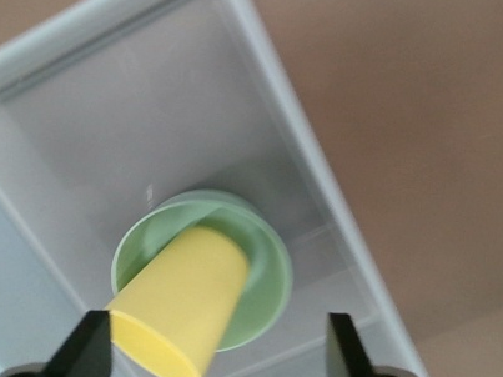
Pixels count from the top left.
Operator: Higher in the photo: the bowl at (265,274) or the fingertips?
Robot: the bowl at (265,274)
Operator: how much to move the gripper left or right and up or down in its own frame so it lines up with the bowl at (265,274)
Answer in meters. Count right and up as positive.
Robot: 0.02, -0.05
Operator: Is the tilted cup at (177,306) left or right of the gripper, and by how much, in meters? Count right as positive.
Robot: -0.03
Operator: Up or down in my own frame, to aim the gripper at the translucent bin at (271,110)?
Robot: up
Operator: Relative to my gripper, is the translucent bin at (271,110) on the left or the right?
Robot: right
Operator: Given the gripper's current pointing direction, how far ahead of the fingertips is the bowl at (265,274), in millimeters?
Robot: 183
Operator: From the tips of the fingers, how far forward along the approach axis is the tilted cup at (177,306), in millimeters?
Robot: 97
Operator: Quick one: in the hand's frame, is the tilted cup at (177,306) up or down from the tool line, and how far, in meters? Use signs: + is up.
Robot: -0.03
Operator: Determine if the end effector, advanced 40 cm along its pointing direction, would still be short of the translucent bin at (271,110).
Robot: no
